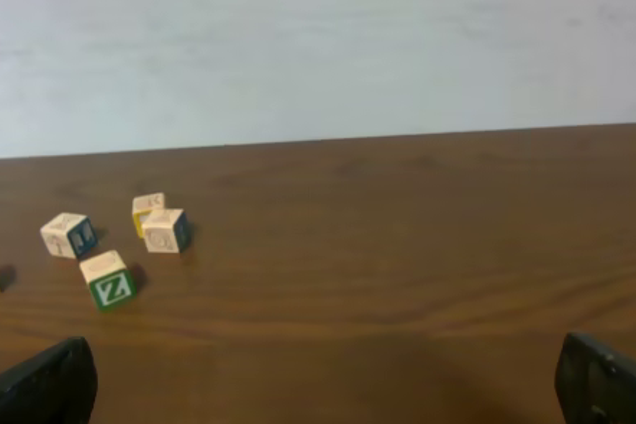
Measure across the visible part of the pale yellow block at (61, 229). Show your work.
Real size ≈ 3.8 cm
Endpoints: (54, 255), (66, 214)
Size in pixels = sqrt((66 - 54)^2 + (255 - 214)^2) = 43 px
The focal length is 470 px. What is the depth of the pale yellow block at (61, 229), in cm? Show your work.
Depth = focal length * real size / size in pixels = 470 * 3.8 / 43 = 41.5 cm
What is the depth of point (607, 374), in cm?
7.9
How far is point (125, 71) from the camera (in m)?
0.57
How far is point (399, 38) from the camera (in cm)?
54.8
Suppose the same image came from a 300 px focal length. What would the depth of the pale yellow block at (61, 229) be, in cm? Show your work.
Depth = focal length * real size / size in pixels = 300 * 3.8 / 43 = 26.5 cm
